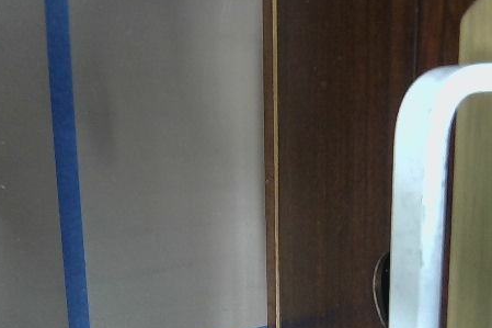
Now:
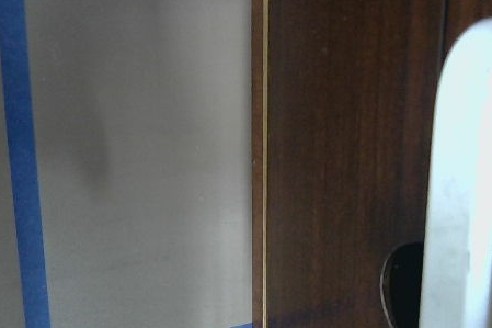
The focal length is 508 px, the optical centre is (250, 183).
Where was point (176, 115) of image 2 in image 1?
[198, 141]
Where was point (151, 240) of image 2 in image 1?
[176, 250]
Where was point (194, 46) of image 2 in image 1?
[213, 81]
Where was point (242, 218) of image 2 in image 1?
[257, 231]
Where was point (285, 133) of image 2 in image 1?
[293, 155]
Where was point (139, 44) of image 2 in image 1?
[166, 80]
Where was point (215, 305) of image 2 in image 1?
[233, 309]
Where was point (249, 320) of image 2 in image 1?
[264, 323]
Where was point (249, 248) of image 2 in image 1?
[263, 258]
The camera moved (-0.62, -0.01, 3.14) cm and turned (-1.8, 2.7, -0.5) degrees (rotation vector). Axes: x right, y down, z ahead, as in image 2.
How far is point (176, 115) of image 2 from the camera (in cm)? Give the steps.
Match in image 1: (198, 141)
Lens distortion: small
With the camera's turn undone = (198, 141) rotated by (1.8, -2.7, 0.5) degrees = (174, 124)
Parallax in y = 124 − 115 = 9 px, too small to triangulate
Depth by eye ≈ 23.2 cm
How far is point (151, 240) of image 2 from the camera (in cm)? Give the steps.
Match in image 1: (176, 250)
Lens distortion: small
With the camera's turn undone = (176, 250) rotated by (1.8, -2.7, 0.5) degrees = (151, 234)
Parallax in y = 234 − 240 = -6 px, too small to triangulate
Depth by eye ≈ 23.7 cm
